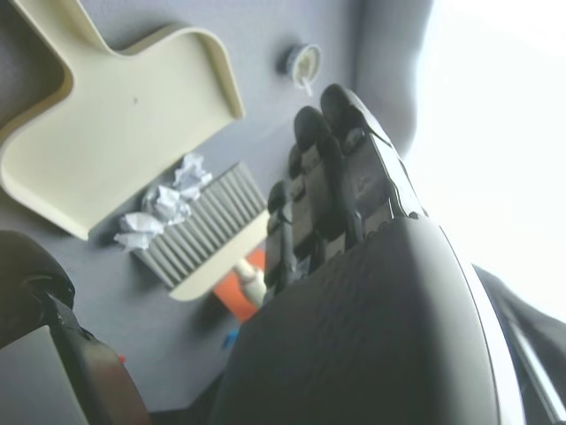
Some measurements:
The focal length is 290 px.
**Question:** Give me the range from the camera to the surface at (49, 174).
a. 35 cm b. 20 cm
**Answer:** b

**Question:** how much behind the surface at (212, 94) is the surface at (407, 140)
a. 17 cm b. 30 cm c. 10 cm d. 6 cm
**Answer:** a

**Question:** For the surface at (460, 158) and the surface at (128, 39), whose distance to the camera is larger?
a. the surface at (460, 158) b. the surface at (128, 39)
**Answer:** a

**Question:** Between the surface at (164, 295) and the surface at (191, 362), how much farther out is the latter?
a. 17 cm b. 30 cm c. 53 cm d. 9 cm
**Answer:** a

